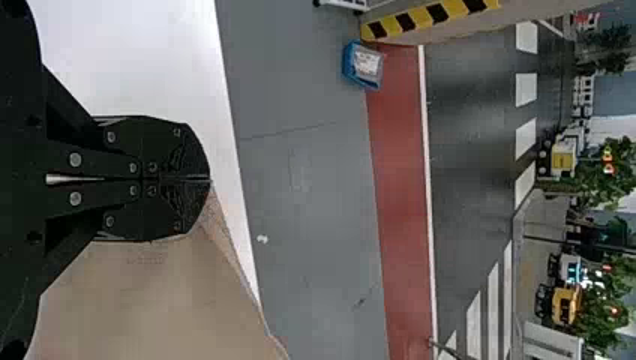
Q: Measure how far the surface at (539,284) and the surface at (411,156) are from each other. Use a full sentence.
A: The distance from the surface at (539,284) to the surface at (411,156) is 7.62 m.
Q: Is the surface at (371,153) or is the surface at (155,66) the farther one from the camera? Use a full sentence.
A: Between the surface at (371,153) and the surface at (155,66), the one lying at greater depth is the surface at (371,153).
Q: Which is closer to the camera if you compare the surface at (557,102) and the surface at (518,221)? Use a full sentence.
A: Out of the surface at (557,102) and the surface at (518,221), closest to the camera is the surface at (518,221).
